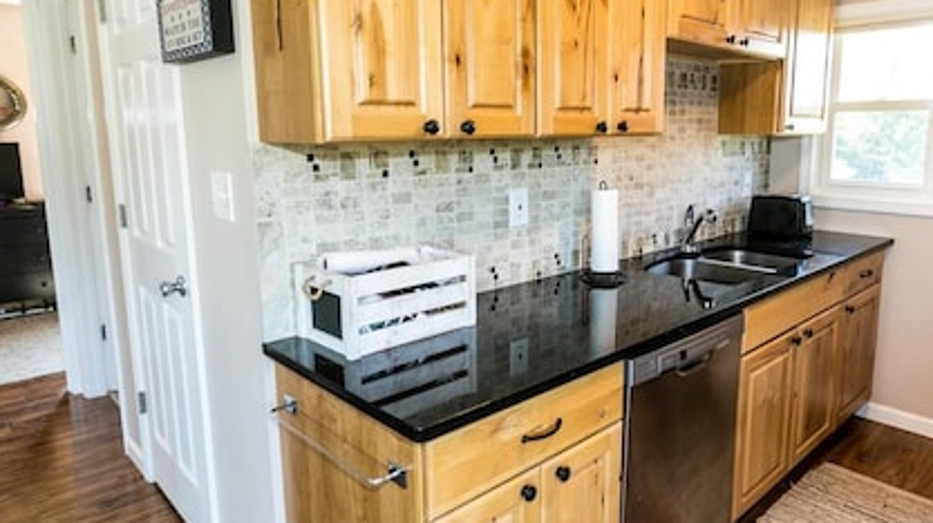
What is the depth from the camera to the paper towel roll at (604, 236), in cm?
231.8
